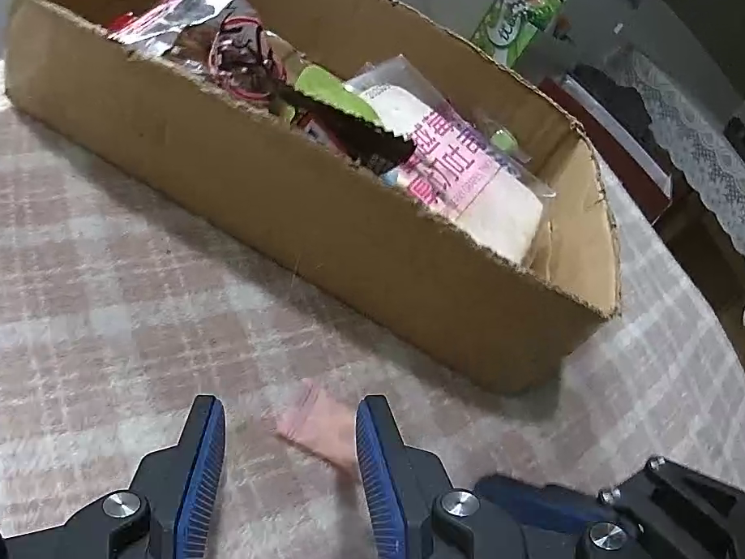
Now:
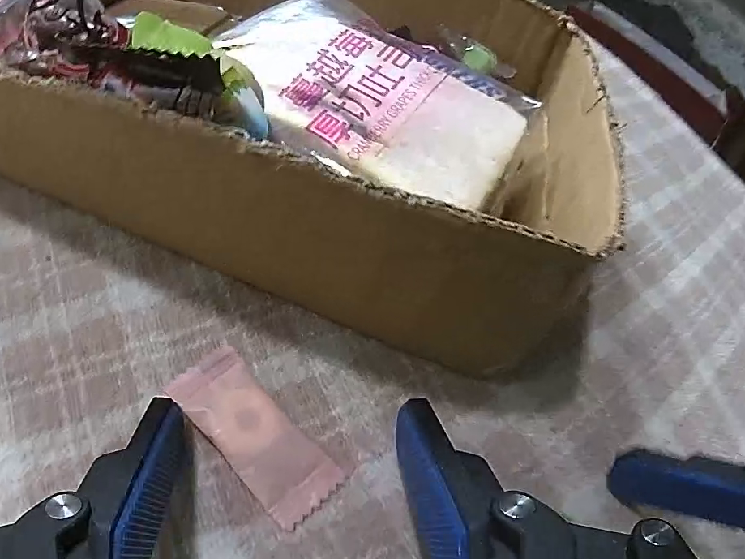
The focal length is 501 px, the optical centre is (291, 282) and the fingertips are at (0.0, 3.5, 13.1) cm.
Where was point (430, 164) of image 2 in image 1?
[486, 234]
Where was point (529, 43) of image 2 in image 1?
[544, 136]
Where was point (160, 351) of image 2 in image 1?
[276, 347]
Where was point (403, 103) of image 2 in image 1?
[473, 182]
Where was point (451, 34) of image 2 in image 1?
[483, 114]
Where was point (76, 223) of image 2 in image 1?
[188, 222]
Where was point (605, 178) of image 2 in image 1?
[605, 268]
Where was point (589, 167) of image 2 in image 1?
[591, 255]
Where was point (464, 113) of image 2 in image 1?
[507, 195]
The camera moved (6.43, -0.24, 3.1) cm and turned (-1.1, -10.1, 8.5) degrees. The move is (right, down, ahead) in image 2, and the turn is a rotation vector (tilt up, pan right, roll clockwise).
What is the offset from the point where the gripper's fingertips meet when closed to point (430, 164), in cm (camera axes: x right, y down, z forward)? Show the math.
In image 1: (486, 234)
Lens distortion: small
Without the rotation = (486, 234) rotated by (1.1, 10.1, -8.5) degrees = (585, 182)
Disparity in x = 585 − 430 = 155 px
Pixels from centre = 585 − 291 = 294 px
Depth = (focal length × move right − pixels from centre × move ahead) / disparity = (501 × 6.43 − 294 × 3.1) / 155 = (3221.43 − 911.4) / 155 = 2310.03 / 155 = 14.9 cm
Right of the camera ≈ 4.3 cm
Down from the camera ≈ -3.7 cm
Offset = (right, down, depth) − fingertips = (4.3, -3.7, 14.9) − (0.0, 3.5, 13.1) = (4.3, -7.2, 1.8) cm
Would closing now pinch that exact spot? no
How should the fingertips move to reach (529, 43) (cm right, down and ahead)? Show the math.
In image 1: (544, 136)
Lens distortion: large, but it has little effect on this depth
Without the rotation = (544, 136) rotated by (1.1, 10.1, -8.5) degrees = (639, 61)
Disparity in x = 639 − 529 = 110 px
Pixels from centre = 639 − 291 = 348 px
Depth = (focal length × move right − pixels from centre × move ahead) / disparity = (501 × 6.43 − 348 × 3.1) / 110 = (3221.43 − 1078.8) / 110 = 2142.63 / 110 = 19.5 cm
Right of the camera ≈ 11.1 cm
Down from the camera ≈ -11.2 cm
Offset = (right, down, depth) − fingertips = (11.1, -11.2, 19.5) − (0.0, 3.5, 13.1) = (11.1, -14.7, 6.4) cm
Would closing now pinch that exact spot? no
